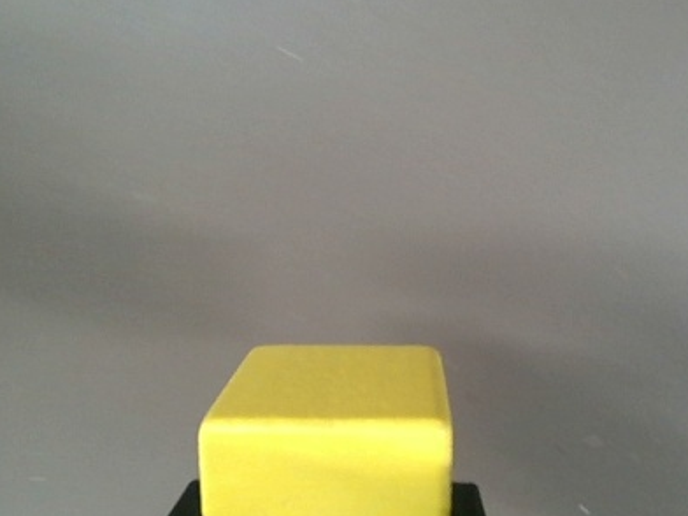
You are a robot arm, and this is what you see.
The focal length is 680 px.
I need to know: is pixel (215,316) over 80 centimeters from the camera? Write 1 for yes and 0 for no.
0
